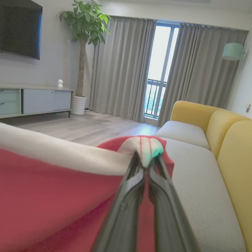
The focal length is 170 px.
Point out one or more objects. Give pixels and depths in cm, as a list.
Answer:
- low cabinet (8, 99): 213.8 cm
- potted plant (85, 25): 308.1 cm

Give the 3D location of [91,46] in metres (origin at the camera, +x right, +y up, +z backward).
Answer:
(-0.713, 1.677, -3.847)

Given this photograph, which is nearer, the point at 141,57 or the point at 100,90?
the point at 141,57

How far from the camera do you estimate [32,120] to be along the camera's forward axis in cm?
266.4

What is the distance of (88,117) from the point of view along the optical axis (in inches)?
136.84

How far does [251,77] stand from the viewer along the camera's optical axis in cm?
207.9

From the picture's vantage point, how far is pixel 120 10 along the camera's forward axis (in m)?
3.658

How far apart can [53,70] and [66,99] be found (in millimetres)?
537

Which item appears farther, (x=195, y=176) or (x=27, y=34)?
(x=27, y=34)

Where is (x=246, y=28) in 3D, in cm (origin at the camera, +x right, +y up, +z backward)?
(210.3, 170.6, -286.7)

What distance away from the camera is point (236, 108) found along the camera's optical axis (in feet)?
7.913

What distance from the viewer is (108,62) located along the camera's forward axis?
156.60 inches

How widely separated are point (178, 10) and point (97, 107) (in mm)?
2574

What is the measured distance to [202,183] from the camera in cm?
79.9

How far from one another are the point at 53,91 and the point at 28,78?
38.1 cm

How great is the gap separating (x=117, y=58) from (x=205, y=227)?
3832 millimetres

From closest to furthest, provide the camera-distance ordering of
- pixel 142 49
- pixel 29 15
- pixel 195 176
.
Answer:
pixel 195 176 → pixel 29 15 → pixel 142 49

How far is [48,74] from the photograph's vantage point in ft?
9.905
